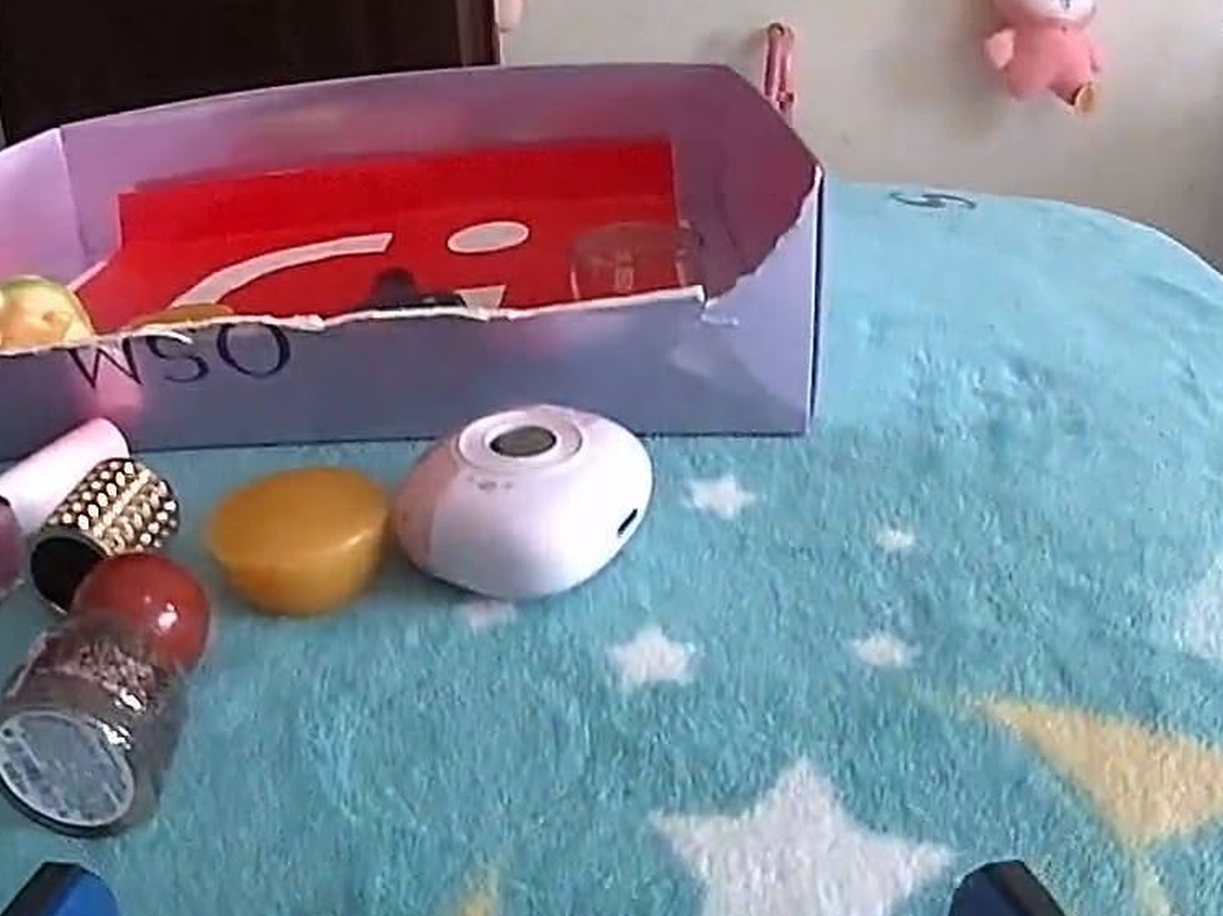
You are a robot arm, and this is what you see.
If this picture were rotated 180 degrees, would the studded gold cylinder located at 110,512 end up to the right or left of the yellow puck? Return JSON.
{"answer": "right"}
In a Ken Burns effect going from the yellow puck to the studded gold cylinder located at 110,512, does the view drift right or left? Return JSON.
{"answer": "left"}
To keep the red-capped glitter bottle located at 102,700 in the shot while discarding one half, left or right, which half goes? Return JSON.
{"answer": "right"}
